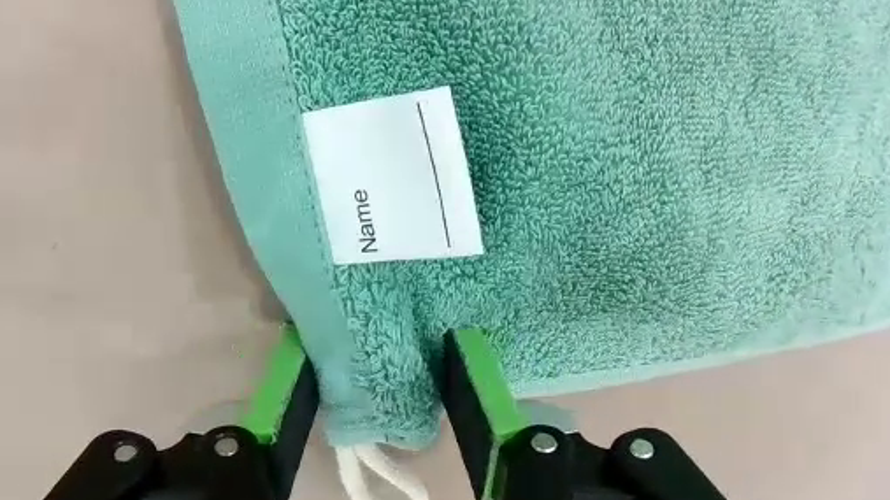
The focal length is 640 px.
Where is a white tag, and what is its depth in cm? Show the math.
Pixel: (392, 178)
Edge pixels: (376, 98), (407, 260)
Span in pixels = √((407 − 376)² + (260 − 98)²) = 165 px
True span ≈ 3.4 cm
Distance = focal length × true span / span in pixels = 640 × 3.4 / 165 = 13.2 cm
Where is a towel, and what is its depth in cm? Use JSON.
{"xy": [585, 32], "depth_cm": 12.0}
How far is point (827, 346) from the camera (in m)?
0.160
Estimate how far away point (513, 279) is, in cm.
14.1
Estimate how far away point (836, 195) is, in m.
0.137
